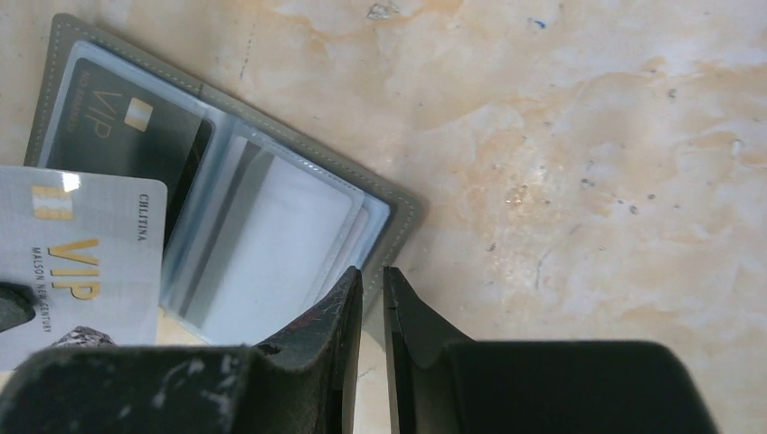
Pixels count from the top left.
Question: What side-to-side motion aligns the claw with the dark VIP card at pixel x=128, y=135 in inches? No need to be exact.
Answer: The horizontal offset in the image from the tool tip to the dark VIP card at pixel x=128, y=135 is 4in to the left.

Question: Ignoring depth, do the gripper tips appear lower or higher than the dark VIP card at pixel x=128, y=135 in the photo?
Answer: The gripper tips are lower in the photo.

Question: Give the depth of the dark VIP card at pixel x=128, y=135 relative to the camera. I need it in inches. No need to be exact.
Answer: Seen from the camera, the dark VIP card at pixel x=128, y=135 lies at a depth of 6in.

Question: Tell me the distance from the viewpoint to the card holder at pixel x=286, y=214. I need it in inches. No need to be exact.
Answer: As far as I can tell, the card holder at pixel x=286, y=214 is 6in from the camera.

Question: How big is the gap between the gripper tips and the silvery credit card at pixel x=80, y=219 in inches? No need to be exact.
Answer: The straight-line distance between the gripper tips and the silvery credit card at pixel x=80, y=219 is 4in.

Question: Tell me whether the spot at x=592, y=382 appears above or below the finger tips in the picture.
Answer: In the picture, the spot at x=592, y=382 is below the finger tips.

